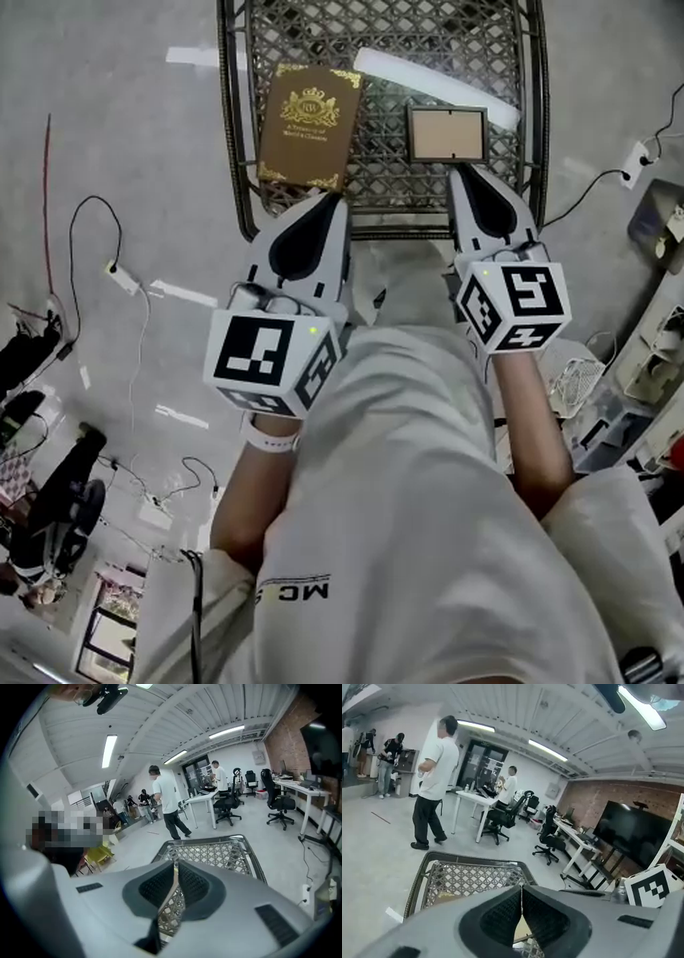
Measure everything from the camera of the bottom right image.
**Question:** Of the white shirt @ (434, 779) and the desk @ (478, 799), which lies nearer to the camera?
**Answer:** the white shirt

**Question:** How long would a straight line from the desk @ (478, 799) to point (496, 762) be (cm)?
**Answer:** ~392 cm

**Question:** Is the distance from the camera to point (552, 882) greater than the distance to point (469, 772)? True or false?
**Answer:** false

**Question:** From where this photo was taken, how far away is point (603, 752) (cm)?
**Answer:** ~195 cm

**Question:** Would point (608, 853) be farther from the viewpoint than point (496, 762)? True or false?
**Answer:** false

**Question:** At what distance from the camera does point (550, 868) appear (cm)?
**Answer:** ~199 cm

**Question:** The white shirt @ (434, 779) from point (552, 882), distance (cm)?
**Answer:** ~217 cm

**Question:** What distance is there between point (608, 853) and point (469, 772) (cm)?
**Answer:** ~591 cm

